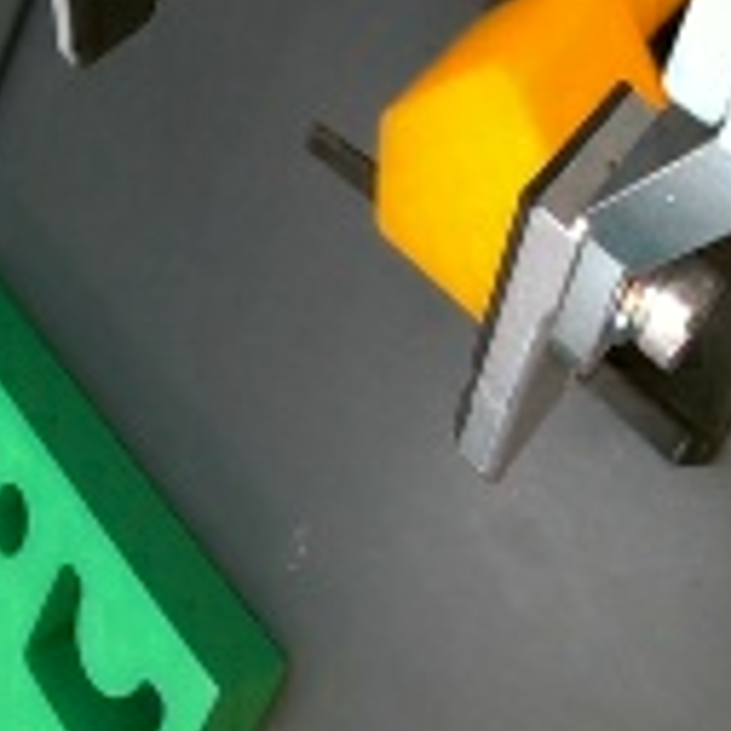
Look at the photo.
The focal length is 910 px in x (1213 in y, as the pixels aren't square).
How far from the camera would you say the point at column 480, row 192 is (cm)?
22.3 cm

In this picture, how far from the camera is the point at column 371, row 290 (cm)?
33.7 cm

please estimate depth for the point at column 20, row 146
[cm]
41.7 cm

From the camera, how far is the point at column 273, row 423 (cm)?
35.1 cm

